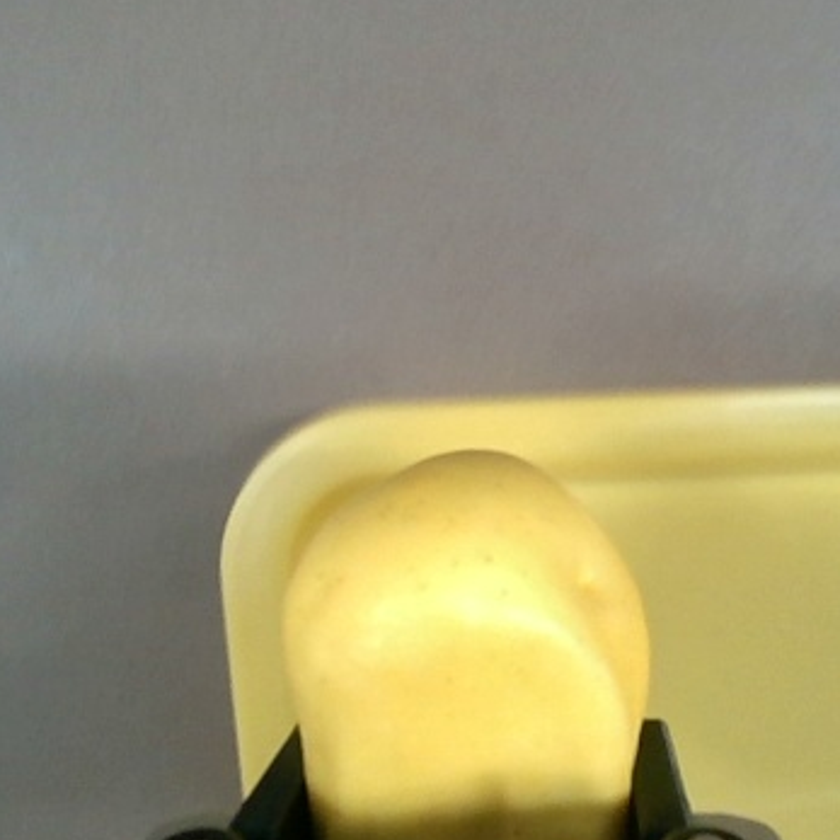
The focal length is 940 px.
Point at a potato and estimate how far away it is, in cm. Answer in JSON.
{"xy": [458, 712], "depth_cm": 12.8}
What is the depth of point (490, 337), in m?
0.232
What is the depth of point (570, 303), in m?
0.231
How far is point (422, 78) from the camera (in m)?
0.222
